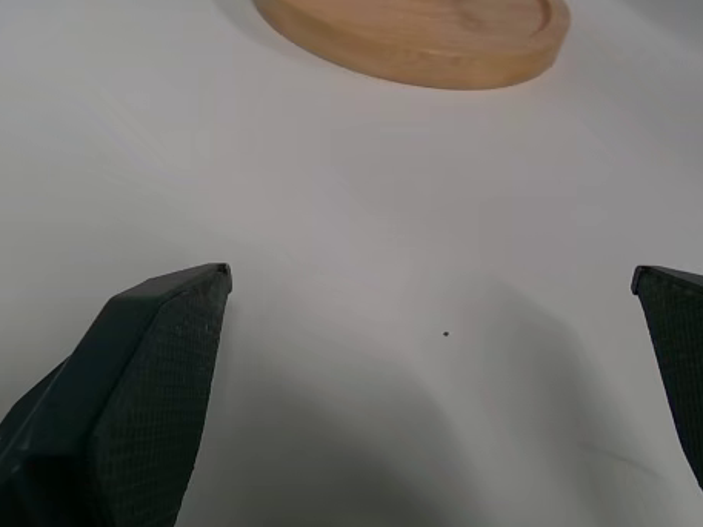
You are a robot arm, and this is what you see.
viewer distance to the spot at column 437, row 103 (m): 0.20
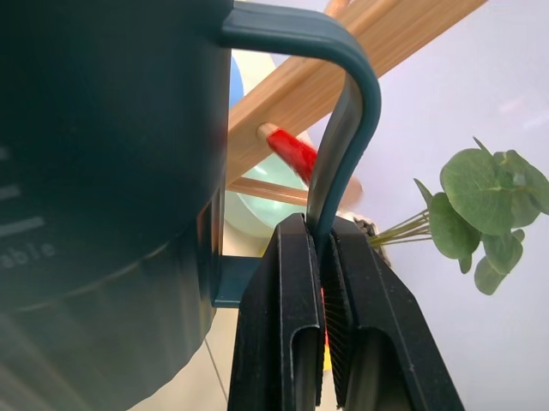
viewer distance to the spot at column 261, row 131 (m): 0.15
